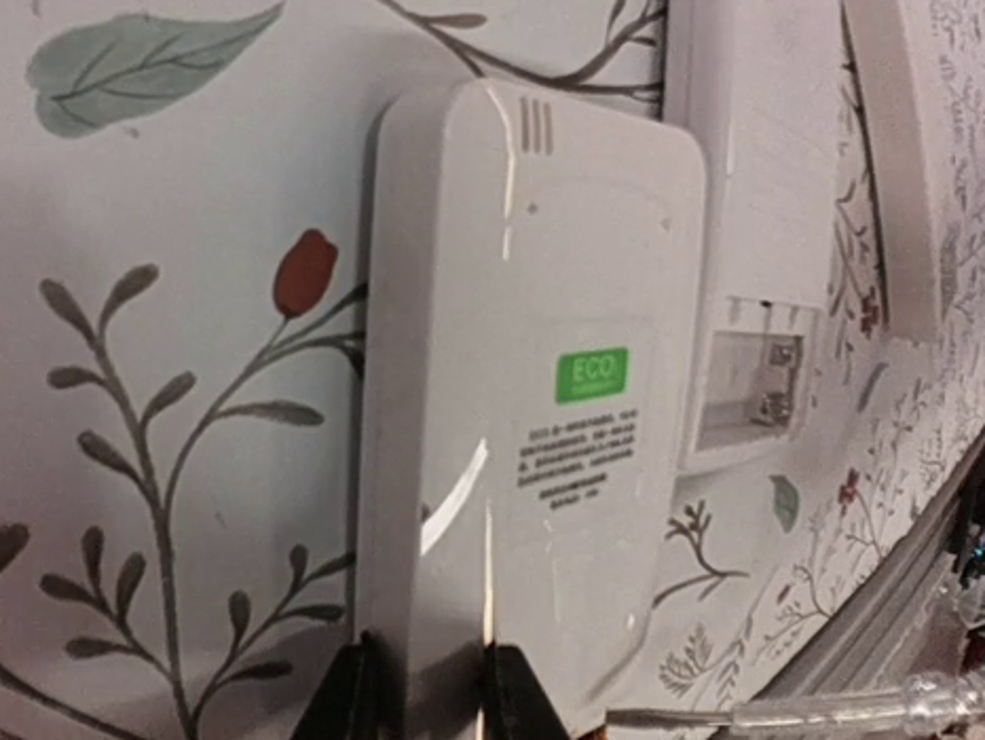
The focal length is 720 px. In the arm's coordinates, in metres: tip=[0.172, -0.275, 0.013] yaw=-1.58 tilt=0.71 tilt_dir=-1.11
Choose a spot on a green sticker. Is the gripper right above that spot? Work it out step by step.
Green sticker: at (586, 375)
Where the gripper would land: (382, 636)
Offset right in the picture ≈ 0.023 m
Offset up in the picture ≈ 0.041 m
Picture right, in the arm's axes = (cos(yaw), sin(yaw)) = (cos(-1.58), sin(-1.58)) = (-0.009, -1.000)
Picture up, in the arm's axes = (-sin(yaw), cos(yaw)) = (1.000, -0.009)
Move = offset right · picture right + offset up · picture up = 0.023 · (-0.009, -1.000) + 0.041 · (1.000, -0.009) = (0.041, -0.023) m
Goal = tip + move = (0.172, -0.275) + (0.041, -0.023) = (0.213, -0.298) m
Distance to move = √(0.041² + (-0.023)²) = 0.047 m
Lined up (within 0.02 m)? 0.047 ≥ 0.02, so no
